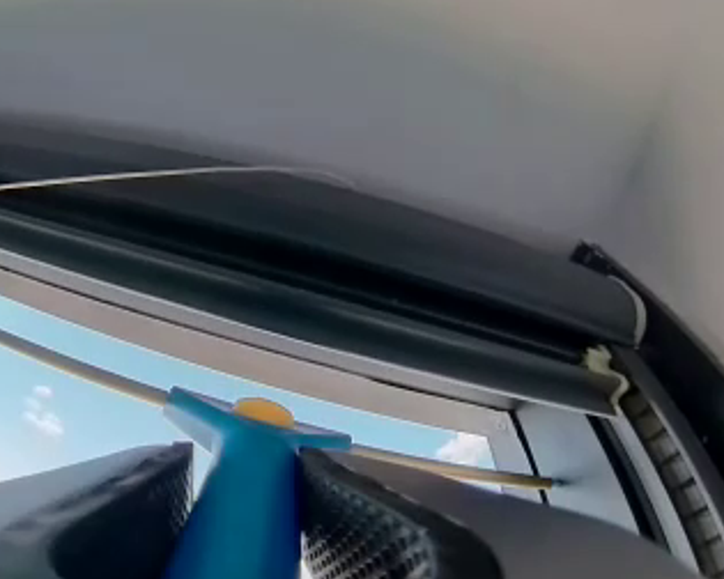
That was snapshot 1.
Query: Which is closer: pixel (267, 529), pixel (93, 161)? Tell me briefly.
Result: Looks like pixel (267, 529).
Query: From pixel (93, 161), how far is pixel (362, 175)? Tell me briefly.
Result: Roughly 17.6cm in a straight line.
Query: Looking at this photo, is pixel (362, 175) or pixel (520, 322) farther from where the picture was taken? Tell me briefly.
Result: It's pixel (362, 175).
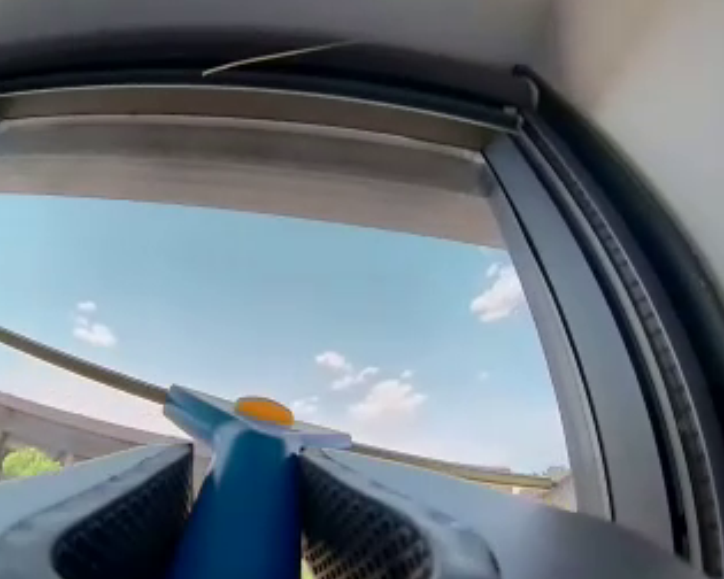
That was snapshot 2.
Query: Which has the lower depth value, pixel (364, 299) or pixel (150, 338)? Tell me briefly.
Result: Pixel (150, 338) sits closer.
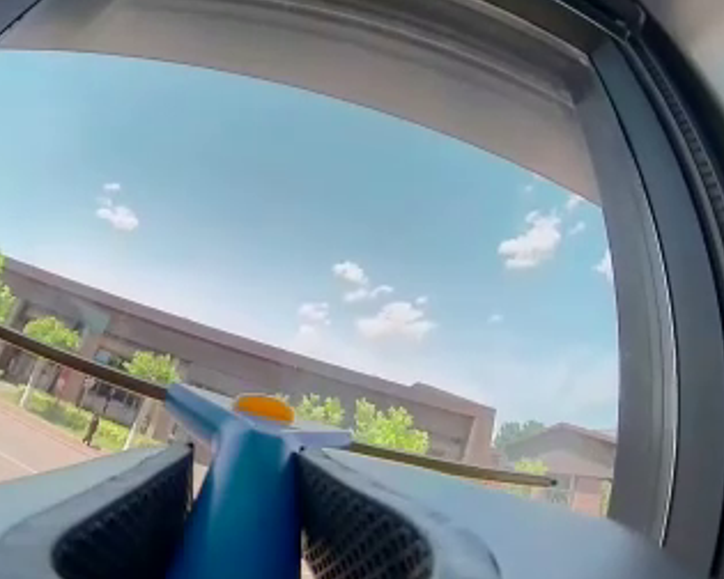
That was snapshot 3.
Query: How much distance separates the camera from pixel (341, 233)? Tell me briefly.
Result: The camera is 37.7cm from pixel (341, 233).
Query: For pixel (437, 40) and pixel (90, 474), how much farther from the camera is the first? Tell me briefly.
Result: I'd say 40.8cm.
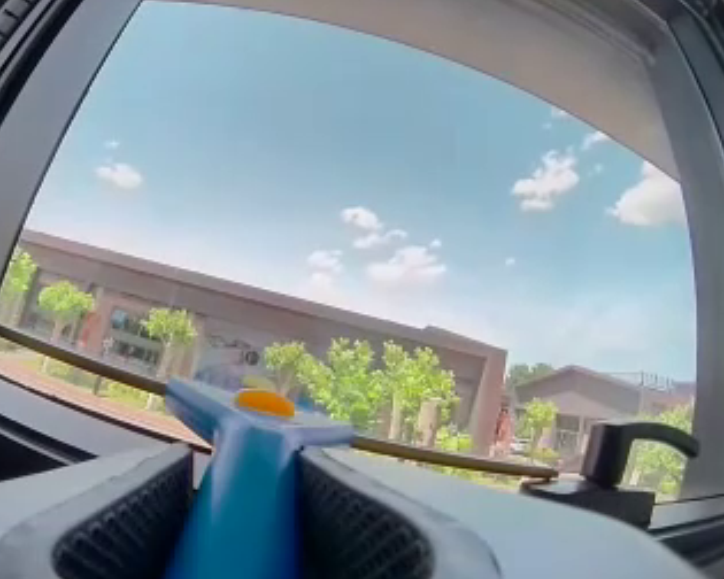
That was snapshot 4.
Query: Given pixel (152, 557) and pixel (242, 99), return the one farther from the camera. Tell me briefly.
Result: Pixel (242, 99) is deeper.
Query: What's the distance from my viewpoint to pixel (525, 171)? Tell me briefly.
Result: Depth: 44.1cm.
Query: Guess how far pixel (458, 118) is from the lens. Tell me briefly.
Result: Depth: 42.4cm.
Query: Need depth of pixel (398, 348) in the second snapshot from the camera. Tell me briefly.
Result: I'd say 38.6cm.
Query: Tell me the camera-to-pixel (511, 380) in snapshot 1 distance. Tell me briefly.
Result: About 16.1cm from the camera.
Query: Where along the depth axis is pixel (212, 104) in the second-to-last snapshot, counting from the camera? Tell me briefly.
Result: It's roughly 37.5cm from the lens.
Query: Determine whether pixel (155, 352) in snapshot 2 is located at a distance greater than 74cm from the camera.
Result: No
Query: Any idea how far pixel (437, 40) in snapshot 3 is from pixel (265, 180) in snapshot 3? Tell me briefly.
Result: It comes to 35.3cm.
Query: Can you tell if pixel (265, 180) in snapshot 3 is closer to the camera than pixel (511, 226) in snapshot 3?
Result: Yes
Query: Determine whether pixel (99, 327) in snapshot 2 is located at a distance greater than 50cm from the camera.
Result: No
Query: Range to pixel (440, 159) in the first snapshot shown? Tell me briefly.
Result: 24.3cm or so.
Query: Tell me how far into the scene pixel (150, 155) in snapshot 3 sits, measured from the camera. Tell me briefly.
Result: 34.1cm, roughly.
